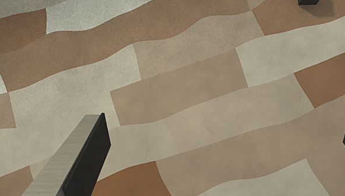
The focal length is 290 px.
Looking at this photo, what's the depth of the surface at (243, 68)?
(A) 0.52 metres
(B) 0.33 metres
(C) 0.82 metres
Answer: (B) 0.33 metres
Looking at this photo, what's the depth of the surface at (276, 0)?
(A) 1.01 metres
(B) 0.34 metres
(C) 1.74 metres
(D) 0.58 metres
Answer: (B) 0.34 metres
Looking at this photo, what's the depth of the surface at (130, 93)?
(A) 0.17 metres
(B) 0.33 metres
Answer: (B) 0.33 metres
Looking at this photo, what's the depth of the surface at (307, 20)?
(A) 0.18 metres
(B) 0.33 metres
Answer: (B) 0.33 metres
